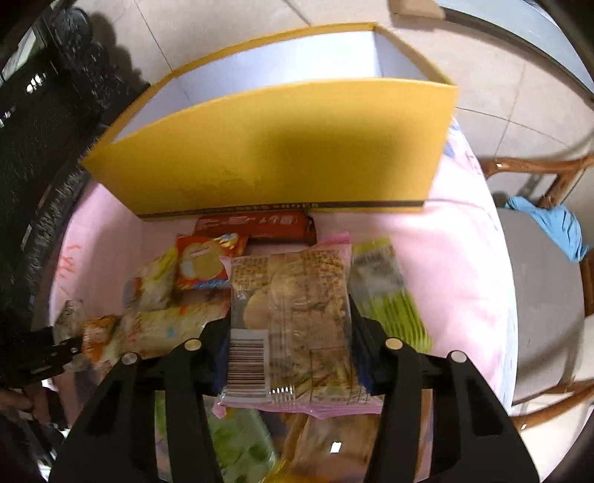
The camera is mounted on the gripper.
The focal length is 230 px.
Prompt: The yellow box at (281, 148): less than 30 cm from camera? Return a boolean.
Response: true

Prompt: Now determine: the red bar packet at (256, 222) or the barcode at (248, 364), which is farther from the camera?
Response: the red bar packet

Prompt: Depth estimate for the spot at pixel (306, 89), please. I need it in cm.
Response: approximately 10.7 cm

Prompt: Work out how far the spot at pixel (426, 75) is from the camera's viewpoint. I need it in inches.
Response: approximately 4.8 in

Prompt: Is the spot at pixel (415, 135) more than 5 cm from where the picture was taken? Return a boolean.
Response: true

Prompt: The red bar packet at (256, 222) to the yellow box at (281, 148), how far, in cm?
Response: approximately 6.5 cm

